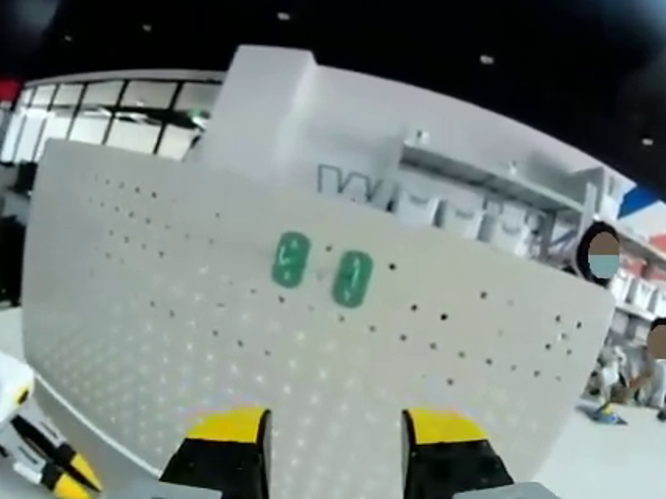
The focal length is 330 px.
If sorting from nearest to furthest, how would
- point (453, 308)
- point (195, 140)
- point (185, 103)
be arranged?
point (453, 308) < point (195, 140) < point (185, 103)

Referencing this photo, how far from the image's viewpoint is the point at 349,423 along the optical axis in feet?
0.851

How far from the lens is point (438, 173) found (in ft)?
8.140

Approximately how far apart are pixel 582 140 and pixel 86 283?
11.270ft

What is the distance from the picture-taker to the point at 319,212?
259mm

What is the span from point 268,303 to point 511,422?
0.799ft

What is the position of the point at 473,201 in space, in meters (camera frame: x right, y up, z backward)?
(1.165, 0.404, -2.547)

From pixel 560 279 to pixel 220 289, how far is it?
0.964 feet

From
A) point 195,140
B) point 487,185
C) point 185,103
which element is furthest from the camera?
point 185,103

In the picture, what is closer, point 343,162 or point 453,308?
point 453,308

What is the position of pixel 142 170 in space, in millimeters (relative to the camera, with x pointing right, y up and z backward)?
(-192, 81, -286)

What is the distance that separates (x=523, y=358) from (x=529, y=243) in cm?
227.7

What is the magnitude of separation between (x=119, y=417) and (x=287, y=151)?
2603 mm

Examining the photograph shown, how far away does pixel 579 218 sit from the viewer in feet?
6.692

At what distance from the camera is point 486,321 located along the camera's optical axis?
241 millimetres

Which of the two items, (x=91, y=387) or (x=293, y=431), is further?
(x=91, y=387)

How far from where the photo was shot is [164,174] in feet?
0.924

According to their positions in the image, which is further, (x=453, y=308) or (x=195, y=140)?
(x=195, y=140)

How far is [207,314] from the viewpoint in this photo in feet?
0.908

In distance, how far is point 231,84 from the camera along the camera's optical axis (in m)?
2.606

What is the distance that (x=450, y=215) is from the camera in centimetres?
204.4

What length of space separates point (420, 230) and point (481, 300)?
0.245 feet

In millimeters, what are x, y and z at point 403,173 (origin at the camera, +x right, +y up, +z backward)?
(570, 617, -2580)
